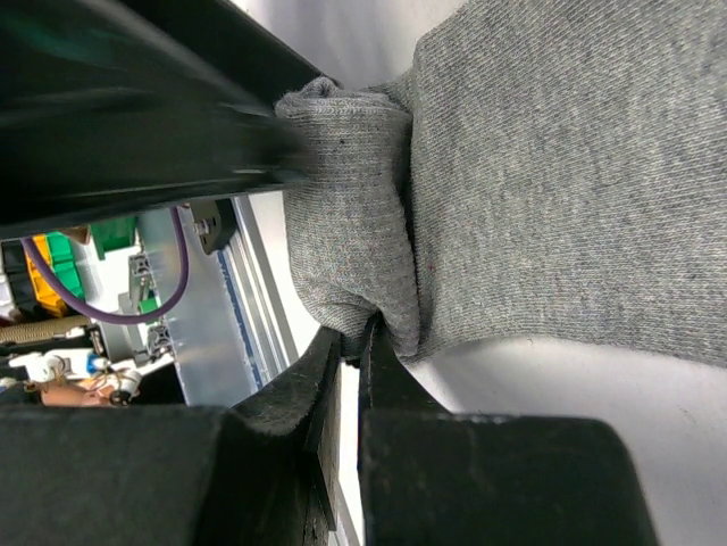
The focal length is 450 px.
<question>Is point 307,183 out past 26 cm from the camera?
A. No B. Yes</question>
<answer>A</answer>
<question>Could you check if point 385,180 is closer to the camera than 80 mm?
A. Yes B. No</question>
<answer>B</answer>
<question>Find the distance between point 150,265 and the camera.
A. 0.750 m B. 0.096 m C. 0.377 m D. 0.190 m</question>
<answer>A</answer>
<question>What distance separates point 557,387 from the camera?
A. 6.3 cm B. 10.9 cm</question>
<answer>B</answer>
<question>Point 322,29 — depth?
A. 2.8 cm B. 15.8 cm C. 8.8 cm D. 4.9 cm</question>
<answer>B</answer>
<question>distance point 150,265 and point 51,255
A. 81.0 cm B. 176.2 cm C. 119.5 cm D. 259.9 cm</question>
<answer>B</answer>
